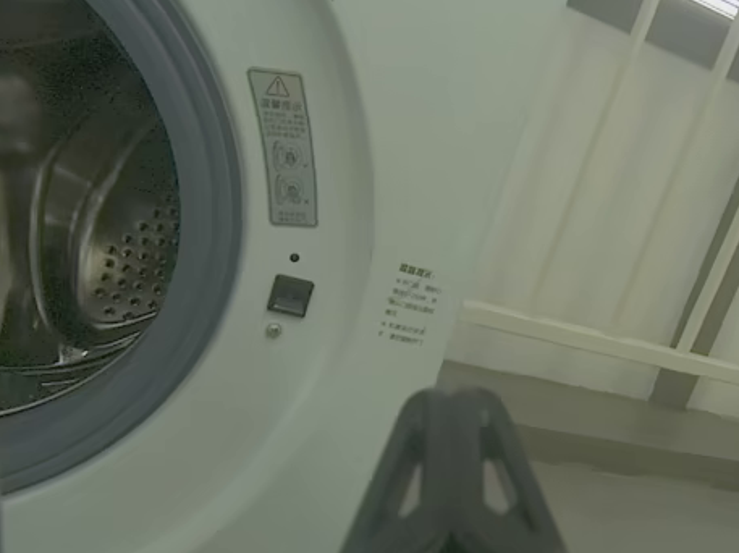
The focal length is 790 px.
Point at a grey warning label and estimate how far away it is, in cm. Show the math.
Position in the image: (277, 84)
Endpoints: (275, 71), (298, 225)
Size in the image = sqrt((298 - 275)^2 + (225 - 71)^2) = 156 px
Real size: about 8.1 cm
Depth = focal length * real size / size in the image = 790 * 8.1 / 156 = 41.0 cm
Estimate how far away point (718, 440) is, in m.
1.792
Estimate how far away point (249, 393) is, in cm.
46.3
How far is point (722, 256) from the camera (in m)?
1.672
